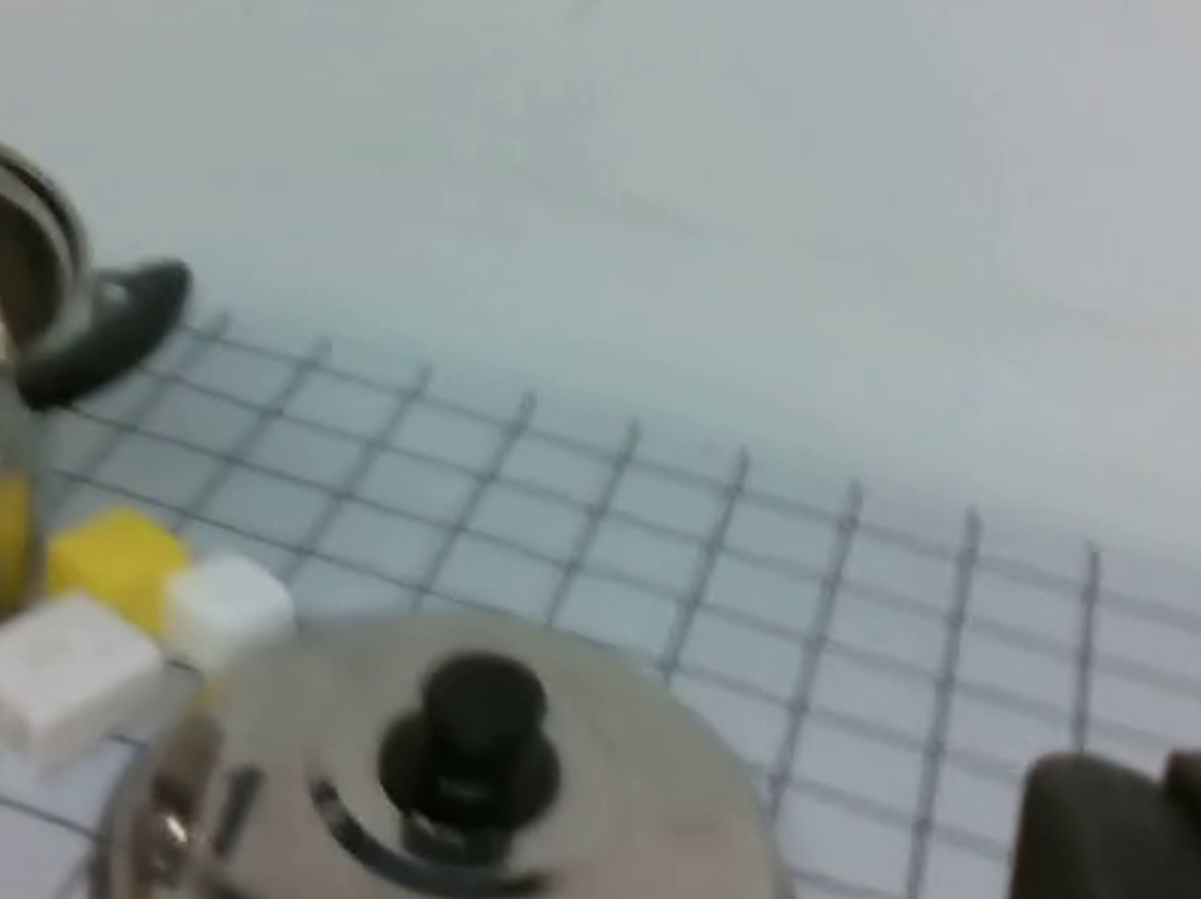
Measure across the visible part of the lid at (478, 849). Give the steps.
True size ≈ 19.8 cm
Edge pixels: (101, 849), (774, 849)
Size in pixels = 774 - 101 = 673 px
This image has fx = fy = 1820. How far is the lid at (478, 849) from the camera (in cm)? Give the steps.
Depth = focal length × true size / size in pixels = 1820 × 19.8 / 673 = 53.5 cm
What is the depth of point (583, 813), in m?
0.526
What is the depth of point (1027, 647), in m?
0.674
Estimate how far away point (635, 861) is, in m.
0.519
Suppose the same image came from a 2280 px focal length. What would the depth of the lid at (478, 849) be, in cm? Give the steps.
Depth = focal length × true size / size in pixels = 2280 × 19.8 / 673 = 67.1 cm
